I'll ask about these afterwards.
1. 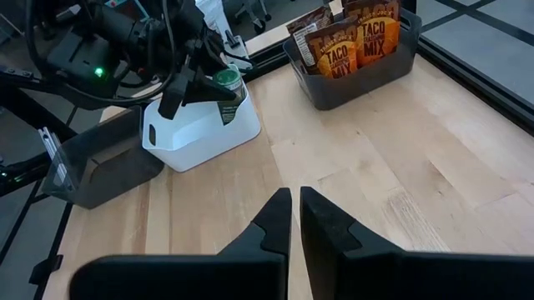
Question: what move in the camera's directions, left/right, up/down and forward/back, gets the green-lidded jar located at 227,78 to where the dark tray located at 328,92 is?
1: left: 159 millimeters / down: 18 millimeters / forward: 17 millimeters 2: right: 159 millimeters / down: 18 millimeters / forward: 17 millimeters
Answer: 2

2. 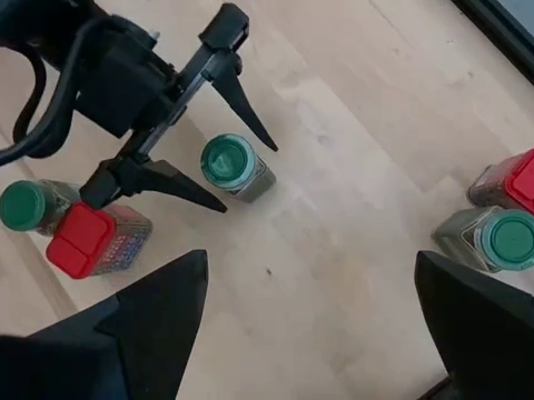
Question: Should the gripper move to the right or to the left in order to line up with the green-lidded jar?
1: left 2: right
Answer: 1

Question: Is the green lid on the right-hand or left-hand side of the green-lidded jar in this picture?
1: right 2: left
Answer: 1

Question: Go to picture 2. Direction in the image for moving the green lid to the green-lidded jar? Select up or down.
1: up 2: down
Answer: 1

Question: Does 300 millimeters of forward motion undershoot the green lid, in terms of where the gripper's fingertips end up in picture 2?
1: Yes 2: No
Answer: 2

